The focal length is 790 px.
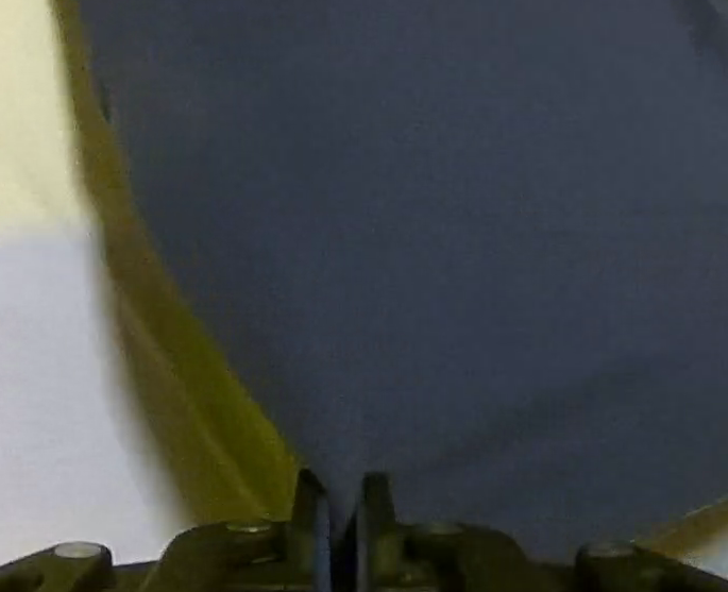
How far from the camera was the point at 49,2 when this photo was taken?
0.231 meters

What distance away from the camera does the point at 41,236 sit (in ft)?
0.687

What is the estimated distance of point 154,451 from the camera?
20.4 cm

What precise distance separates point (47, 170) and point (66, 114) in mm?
20

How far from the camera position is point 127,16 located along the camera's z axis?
0.223 m

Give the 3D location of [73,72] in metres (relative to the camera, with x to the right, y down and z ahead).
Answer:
(-0.090, -0.070, 0.227)

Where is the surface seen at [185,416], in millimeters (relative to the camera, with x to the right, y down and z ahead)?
(-49, 33, 211)

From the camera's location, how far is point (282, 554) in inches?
4.18

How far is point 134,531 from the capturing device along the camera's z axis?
19.6 centimetres

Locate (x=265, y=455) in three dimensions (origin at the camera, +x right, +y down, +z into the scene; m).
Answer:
(-0.028, 0.045, 0.218)

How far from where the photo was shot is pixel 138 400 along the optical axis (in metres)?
0.207

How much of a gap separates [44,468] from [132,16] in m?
0.135

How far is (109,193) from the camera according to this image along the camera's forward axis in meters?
0.222

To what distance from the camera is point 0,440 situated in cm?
18.9
